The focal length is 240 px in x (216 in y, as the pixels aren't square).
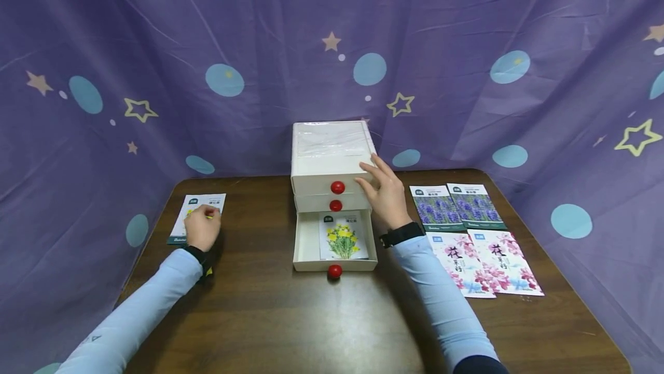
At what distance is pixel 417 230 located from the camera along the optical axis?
1.413ft

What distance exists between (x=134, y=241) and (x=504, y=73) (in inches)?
37.28

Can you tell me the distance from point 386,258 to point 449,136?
16.46 inches

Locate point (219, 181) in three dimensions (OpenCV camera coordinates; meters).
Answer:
(-0.351, -0.022, 0.794)

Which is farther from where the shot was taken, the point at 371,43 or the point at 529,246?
the point at 529,246

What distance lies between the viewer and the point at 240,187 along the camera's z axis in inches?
30.24

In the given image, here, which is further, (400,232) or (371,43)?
(371,43)

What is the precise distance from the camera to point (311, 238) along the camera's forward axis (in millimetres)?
619

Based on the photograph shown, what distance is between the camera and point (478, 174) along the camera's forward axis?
792 millimetres

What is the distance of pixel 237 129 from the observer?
595 mm

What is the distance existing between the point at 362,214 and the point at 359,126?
0.258m

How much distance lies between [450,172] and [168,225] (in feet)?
2.829

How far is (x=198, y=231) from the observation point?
49.3cm

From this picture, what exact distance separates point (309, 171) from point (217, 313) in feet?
1.237

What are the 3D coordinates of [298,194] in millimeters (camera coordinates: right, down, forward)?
(-62, 18, 538)

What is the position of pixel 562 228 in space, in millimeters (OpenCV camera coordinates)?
(549, 108, 569)

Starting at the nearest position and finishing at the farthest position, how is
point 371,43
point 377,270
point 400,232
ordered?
point 400,232, point 371,43, point 377,270

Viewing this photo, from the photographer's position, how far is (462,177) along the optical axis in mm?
789

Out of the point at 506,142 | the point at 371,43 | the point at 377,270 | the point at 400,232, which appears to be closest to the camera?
the point at 400,232

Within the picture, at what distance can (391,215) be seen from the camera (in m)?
0.444

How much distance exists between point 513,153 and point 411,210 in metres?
0.357

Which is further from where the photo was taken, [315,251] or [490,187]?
[490,187]

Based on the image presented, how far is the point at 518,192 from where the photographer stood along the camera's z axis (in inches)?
30.51
